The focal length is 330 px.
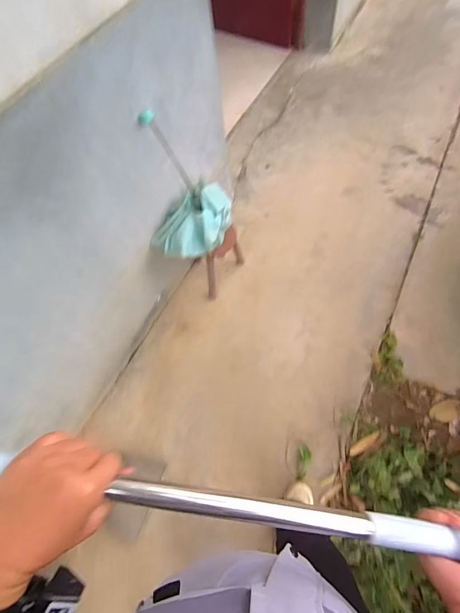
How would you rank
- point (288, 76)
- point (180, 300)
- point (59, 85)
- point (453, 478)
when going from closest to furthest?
point (59, 85)
point (453, 478)
point (180, 300)
point (288, 76)

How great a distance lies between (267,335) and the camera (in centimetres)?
145.4

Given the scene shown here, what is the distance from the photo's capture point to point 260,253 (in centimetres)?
165.1

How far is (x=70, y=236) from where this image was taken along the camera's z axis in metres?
0.943

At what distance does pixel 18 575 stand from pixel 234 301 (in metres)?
1.294

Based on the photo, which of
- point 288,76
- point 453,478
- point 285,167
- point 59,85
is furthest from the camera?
point 288,76

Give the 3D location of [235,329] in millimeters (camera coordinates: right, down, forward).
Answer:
(23, 101, 1463)

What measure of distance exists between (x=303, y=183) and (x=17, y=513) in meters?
1.885

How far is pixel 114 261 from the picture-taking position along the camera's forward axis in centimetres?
113.4

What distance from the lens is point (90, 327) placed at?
115.8cm

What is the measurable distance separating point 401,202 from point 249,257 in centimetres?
83.5

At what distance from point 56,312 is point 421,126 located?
2171 millimetres

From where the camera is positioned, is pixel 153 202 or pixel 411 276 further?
pixel 411 276

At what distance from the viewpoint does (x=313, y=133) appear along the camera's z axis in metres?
2.001

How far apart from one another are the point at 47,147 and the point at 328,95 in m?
2.010

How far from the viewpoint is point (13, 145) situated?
28.08 inches

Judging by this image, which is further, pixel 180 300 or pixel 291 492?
pixel 180 300

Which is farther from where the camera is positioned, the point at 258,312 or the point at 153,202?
the point at 258,312

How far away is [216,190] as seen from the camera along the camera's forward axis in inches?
49.78

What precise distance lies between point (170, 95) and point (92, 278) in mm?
627

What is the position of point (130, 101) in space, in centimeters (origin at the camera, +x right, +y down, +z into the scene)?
(-27.8, -57.0, 93.1)

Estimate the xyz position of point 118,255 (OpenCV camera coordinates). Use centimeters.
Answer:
(-38.1, -17.3, 114.4)

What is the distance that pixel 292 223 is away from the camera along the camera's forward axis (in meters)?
1.734
